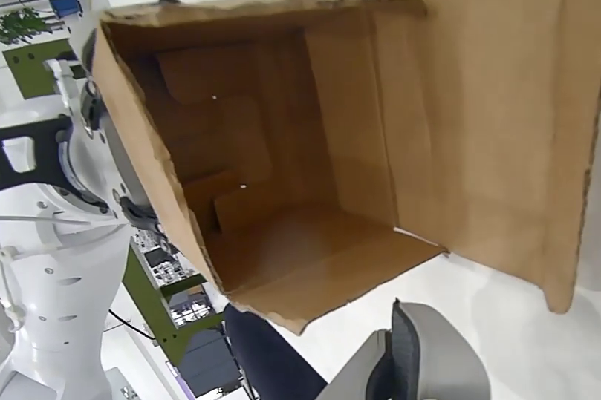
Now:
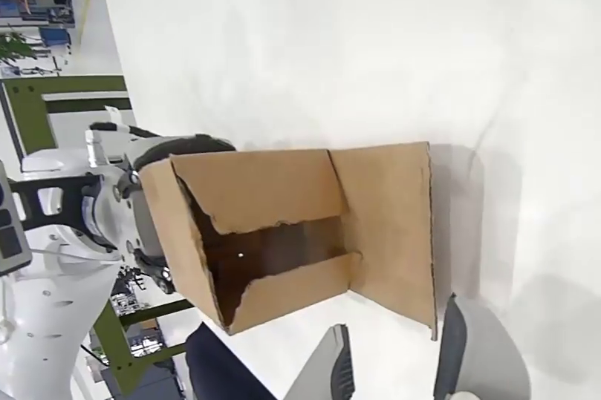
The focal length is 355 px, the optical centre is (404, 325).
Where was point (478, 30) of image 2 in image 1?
out of view
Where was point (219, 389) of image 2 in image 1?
[260, 358]
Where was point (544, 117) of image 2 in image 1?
out of view
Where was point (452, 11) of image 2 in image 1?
out of view
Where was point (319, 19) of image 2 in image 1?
out of view
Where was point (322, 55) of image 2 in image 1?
out of view
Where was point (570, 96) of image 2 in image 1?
out of view
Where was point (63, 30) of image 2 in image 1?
out of view
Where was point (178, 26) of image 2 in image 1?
out of view
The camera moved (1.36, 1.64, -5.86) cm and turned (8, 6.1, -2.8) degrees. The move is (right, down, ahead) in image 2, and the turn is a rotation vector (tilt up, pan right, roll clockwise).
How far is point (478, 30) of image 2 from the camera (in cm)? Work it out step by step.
Same point in image 1: out of view, so can't triangulate
Depth by eye ≈ 11.1 cm
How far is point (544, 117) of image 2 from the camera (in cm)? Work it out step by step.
Same point in image 1: out of view, so can't triangulate
Depth by eye ≈ 10.6 cm
